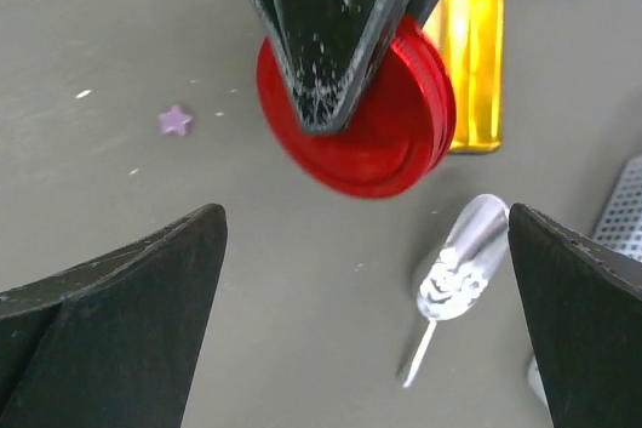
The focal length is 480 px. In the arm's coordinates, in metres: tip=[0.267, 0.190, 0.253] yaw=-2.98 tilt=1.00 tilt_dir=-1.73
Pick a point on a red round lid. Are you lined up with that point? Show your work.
Red round lid: pixel (396, 138)
Going straight down, the gripper lands at: (231, 190)
Error right in the image ≈ -0.001 m
Error up in the image ≈ 0.023 m
Image right, in the arm's axes = (cos(yaw), sin(yaw)) = (cos(-2.98), sin(-2.98)) = (-0.987, -0.161)
Image up, in the arm's axes = (-sin(yaw), cos(yaw)) = (0.161, -0.987)
Move = error right × image right + error up × image up = -0.001 × (-0.987, -0.161) + 0.023 × (0.161, -0.987) = (0.005, -0.023) m
Goal = tip + move = (0.267, 0.190) + (0.005, -0.023) = (0.272, 0.167) m
Distance to move = √(0.005² + (-0.023)²) = 0.024 m
Lined up (within 0.02 m)? 0.024 ≥ 0.02, so no
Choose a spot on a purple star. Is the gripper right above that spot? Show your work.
Purple star: pixel (173, 121)
Going straight down, the gripper lands at: (231, 190)
Error right in the image ≈ -0.043 m
Error up in the image ≈ 0.049 m
Image right, in the arm's axes = (cos(yaw), sin(yaw)) = (cos(-2.98), sin(-2.98)) = (-0.987, -0.161)
Image up, in the arm's axes = (-sin(yaw), cos(yaw)) = (0.161, -0.987)
Move = error right × image right + error up × image up = -0.043 × (-0.987, -0.161) + 0.049 × (0.161, -0.987) = (0.050, -0.041) m
Goal = tip + move = (0.267, 0.190) + (0.050, -0.041) = (0.317, 0.149) m
Distance to move = √(0.050² + (-0.041)²) = 0.065 m
Lined up (within 0.02 m)? 0.065 ≥ 0.02, so no
